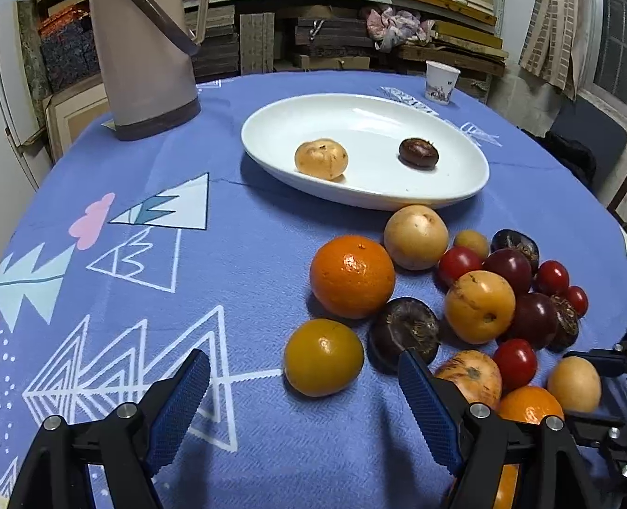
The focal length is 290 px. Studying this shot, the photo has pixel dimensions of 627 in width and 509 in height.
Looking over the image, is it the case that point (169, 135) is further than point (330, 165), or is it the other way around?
point (169, 135)

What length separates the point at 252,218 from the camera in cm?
22.8

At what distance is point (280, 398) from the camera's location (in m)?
0.133

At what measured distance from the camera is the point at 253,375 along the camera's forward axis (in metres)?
0.141

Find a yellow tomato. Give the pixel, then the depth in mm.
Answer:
(323, 356), 121 mm

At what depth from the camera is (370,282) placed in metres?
0.145

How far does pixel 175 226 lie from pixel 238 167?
9.8 centimetres

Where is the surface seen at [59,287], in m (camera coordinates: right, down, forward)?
(-0.214, 0.023, 0.173)

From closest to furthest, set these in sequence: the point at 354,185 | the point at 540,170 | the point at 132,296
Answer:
the point at 132,296 < the point at 354,185 < the point at 540,170

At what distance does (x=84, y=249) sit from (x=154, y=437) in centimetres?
22.6

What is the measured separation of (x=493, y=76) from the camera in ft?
4.294

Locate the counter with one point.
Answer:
[256, 456]

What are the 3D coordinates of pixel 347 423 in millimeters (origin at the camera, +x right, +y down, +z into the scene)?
(18, 83, 125)

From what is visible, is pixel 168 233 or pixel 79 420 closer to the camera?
pixel 79 420

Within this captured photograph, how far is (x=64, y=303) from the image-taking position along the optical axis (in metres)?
0.163

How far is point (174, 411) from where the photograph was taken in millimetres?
74

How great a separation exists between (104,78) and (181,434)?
1.613 feet

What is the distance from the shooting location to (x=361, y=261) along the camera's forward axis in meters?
0.147

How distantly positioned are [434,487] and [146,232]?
27.2 centimetres
